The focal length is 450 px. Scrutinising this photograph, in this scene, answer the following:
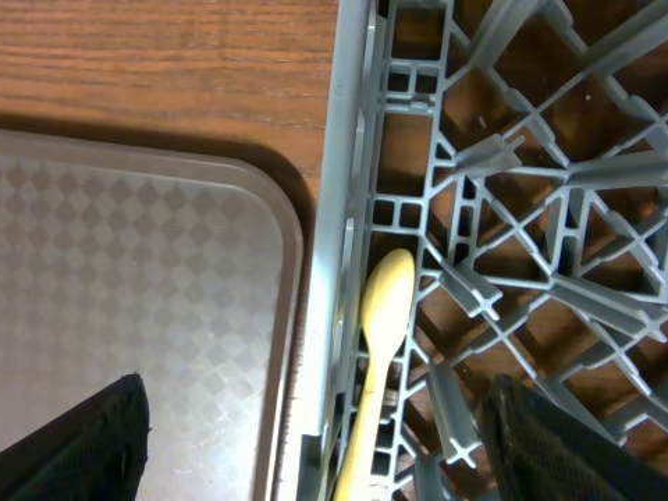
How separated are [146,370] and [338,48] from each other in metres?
0.219

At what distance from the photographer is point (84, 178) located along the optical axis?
262 mm

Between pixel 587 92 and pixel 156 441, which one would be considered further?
pixel 156 441

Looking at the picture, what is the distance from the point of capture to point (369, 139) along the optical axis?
0.194 metres

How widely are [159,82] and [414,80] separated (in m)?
0.144

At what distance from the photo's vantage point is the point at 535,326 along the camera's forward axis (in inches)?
9.59

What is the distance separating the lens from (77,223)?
265 millimetres

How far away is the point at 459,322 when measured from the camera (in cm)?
24.8

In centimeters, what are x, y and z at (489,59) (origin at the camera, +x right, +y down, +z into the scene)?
(7.1, -8.8, 20.9)

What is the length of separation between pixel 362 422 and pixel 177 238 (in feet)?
0.475

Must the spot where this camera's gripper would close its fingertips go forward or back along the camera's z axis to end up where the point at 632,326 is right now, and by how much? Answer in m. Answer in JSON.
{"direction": "forward", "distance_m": 0.065}

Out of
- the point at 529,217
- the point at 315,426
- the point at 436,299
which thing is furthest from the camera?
the point at 436,299

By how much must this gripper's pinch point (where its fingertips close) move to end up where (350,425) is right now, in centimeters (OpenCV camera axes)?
(1.4, 5.9, 14.7)

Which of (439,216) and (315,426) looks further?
(439,216)

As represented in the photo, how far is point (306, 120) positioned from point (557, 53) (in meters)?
0.129

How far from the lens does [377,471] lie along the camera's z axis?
0.800ft

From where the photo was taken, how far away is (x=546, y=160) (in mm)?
225

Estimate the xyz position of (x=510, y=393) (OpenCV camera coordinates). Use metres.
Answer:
(0.035, 0.029, 0.093)

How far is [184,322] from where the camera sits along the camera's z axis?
0.866 ft

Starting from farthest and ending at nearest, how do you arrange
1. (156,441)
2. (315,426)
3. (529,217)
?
1. (156,441)
2. (529,217)
3. (315,426)

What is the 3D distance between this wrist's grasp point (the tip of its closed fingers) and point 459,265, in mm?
152

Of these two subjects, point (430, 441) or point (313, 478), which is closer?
point (313, 478)

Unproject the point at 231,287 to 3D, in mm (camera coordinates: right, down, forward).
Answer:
(-59, 21, 259)

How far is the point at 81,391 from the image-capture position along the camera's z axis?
27.5 cm

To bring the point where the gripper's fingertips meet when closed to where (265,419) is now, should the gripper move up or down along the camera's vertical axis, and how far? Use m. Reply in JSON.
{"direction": "down", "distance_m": 0.065}

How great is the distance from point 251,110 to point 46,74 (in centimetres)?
13.0

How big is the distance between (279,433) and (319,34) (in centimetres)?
22.6
